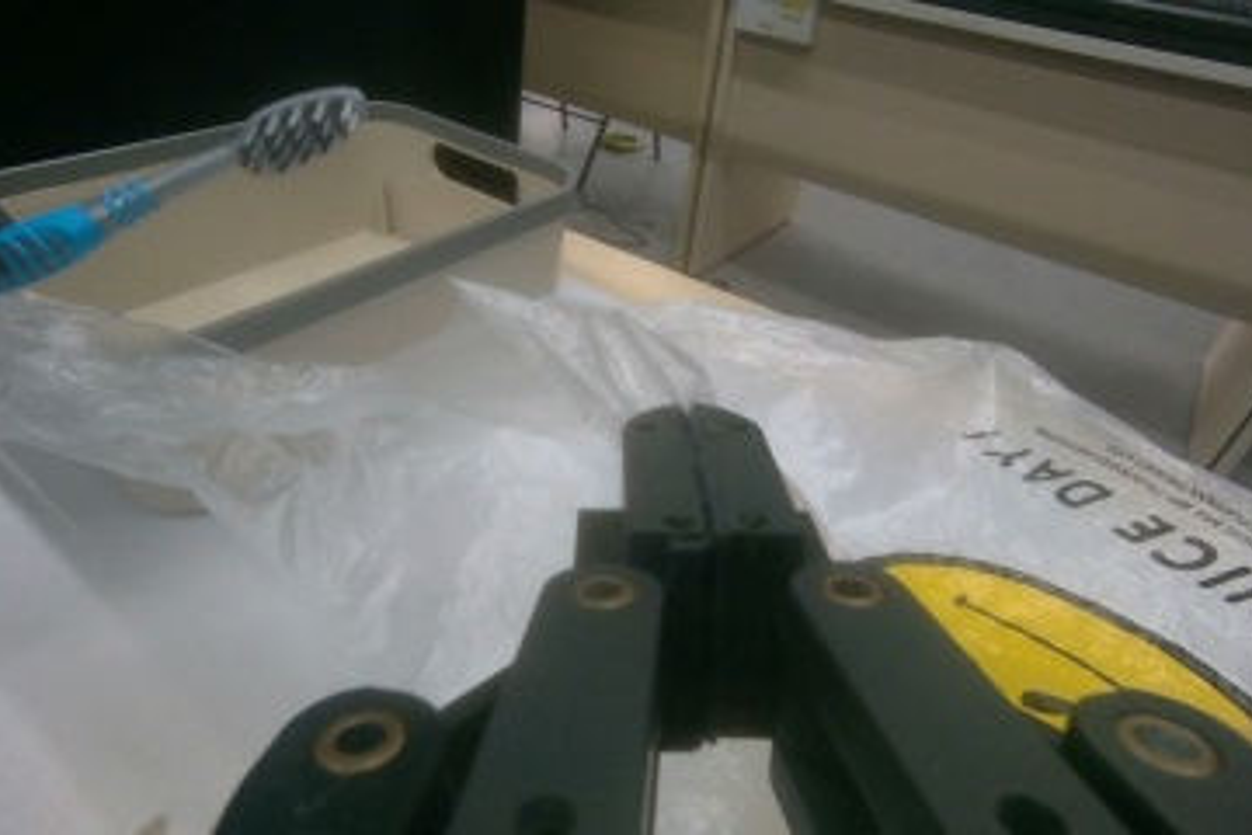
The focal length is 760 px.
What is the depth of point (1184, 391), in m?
1.744
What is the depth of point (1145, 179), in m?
1.280
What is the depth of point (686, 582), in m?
0.080
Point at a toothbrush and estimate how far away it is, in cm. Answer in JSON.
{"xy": [297, 126], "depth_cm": 17.6}
